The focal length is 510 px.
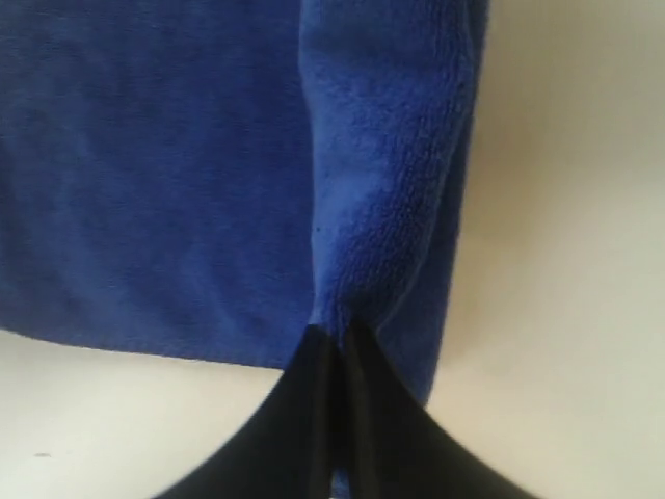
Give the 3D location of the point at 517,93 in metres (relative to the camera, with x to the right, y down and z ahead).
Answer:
(0.066, -0.047, 0.181)

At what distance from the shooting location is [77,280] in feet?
0.68

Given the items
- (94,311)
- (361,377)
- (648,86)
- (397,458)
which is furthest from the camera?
(94,311)

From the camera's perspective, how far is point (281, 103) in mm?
184

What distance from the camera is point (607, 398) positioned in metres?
0.19

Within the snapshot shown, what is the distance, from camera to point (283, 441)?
72mm

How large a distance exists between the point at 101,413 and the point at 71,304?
52 mm

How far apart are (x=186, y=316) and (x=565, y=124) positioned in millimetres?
156

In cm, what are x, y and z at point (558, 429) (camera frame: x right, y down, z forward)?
(8.5, 7.5, 19.1)

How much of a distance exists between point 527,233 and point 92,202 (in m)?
0.17

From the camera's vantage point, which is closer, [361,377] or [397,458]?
[397,458]

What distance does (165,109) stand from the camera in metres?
0.19

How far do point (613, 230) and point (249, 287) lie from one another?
132 millimetres

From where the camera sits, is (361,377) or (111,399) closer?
(361,377)

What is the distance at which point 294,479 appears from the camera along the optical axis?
6.2cm

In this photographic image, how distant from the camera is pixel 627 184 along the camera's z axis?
0.586 feet

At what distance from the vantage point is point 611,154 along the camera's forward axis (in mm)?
178

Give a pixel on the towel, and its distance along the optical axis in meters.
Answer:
(187, 157), 0.192 meters
